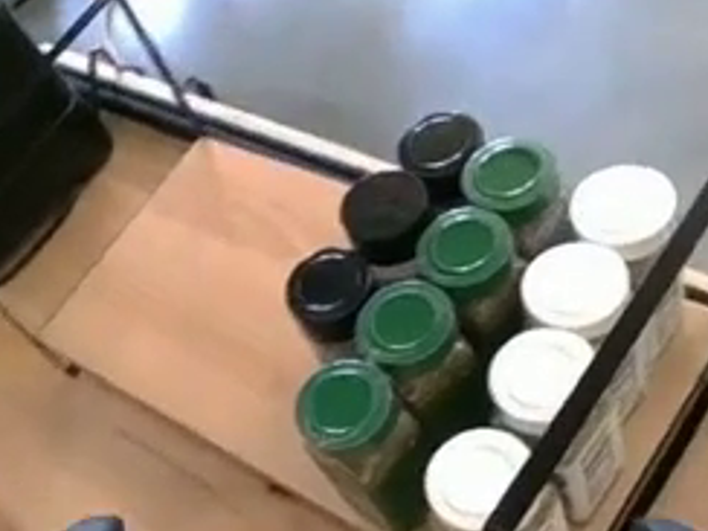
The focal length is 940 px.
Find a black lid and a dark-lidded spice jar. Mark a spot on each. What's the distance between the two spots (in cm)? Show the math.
Black lid: pixel (387, 198), depth ≈ 45.7 cm
Dark-lidded spice jar: pixel (465, 259), depth ≈ 42.7 cm
Offset across the image ≈ 4.7 cm
Depth offset = 45.7 − 42.7 = 3.0 cm
Distance = √(offset across the image² + depth offset²) = √(4.7² + 3.0²) = 5.6 cm
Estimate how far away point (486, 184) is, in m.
0.444
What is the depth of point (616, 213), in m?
0.412
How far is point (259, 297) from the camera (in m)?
0.606
